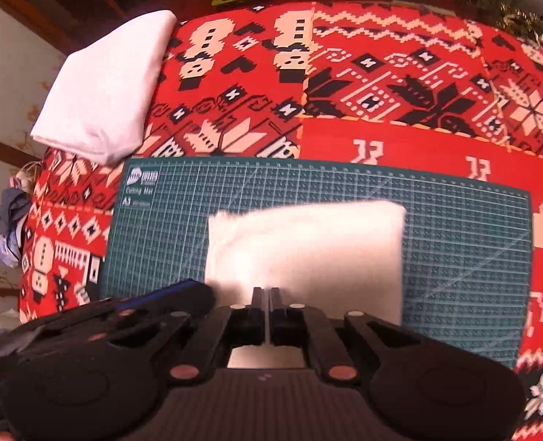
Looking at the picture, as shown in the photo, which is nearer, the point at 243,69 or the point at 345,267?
the point at 345,267

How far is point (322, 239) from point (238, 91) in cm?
20.2

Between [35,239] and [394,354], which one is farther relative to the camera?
[35,239]

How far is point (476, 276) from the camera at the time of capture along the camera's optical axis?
7.07 inches

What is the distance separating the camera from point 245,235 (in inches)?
7.36

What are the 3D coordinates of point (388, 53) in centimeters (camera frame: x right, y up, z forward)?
(13.5, 19.2, 24.5)

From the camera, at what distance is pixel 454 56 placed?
22.3 centimetres

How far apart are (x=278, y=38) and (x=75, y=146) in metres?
0.32

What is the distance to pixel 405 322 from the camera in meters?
0.19

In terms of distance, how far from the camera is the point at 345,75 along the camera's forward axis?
252mm

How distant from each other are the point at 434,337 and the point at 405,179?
5.45 inches

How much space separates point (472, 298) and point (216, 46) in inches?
16.21

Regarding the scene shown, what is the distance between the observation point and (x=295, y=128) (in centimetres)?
25.3

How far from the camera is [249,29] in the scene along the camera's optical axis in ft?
0.99

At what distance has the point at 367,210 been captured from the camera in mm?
171

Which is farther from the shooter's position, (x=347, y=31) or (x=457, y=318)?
(x=347, y=31)

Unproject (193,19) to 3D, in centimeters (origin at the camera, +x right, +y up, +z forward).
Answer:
(-12.4, 33.1, 33.8)
